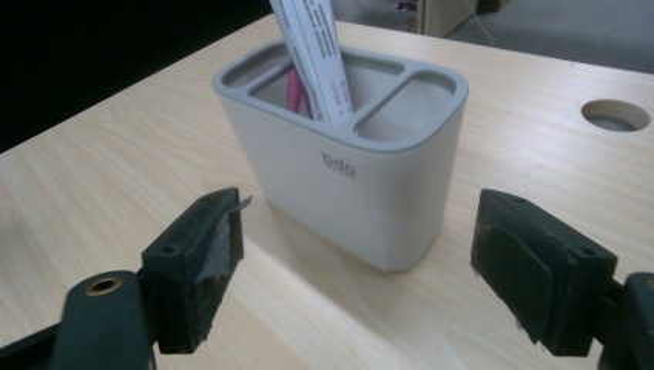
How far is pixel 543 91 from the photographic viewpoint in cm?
34.0

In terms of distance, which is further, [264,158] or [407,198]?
[264,158]

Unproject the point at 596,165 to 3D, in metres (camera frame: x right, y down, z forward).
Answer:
(0.216, -0.015, 0.266)

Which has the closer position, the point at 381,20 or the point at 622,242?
the point at 622,242

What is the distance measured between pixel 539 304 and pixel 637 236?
0.22 m

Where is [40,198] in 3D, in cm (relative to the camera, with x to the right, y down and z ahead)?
(-29.2, 1.4, 34.0)

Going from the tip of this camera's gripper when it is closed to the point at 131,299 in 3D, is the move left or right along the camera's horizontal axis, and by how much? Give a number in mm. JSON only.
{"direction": "left", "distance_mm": 43}

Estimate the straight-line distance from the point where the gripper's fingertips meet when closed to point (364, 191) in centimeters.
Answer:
5.8

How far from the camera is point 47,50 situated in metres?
0.47

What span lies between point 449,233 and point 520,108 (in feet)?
0.56

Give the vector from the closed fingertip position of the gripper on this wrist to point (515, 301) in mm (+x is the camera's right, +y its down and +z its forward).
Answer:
(37, 22, -32)

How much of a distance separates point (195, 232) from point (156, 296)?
0.01 m

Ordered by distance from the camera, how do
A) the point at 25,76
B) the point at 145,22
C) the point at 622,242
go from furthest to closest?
1. the point at 145,22
2. the point at 25,76
3. the point at 622,242

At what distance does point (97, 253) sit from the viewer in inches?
10.98

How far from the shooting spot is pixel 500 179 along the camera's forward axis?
0.27m

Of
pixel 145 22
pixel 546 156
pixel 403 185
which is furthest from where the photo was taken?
pixel 145 22

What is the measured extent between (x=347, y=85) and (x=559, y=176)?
18.5 cm

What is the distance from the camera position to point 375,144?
0.14m

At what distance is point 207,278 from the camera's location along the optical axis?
75 mm

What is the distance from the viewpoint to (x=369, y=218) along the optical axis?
0.610 feet

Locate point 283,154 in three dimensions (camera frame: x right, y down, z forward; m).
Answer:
(-0.026, -0.018, 0.202)

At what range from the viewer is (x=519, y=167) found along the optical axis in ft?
0.91

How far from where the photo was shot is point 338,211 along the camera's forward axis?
20.5cm

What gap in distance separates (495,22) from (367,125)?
6.586ft

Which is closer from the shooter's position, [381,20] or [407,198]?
[407,198]

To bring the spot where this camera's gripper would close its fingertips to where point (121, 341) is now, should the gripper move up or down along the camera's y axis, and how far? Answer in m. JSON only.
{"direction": "down", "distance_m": 0.017}

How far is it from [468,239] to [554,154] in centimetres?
11.9
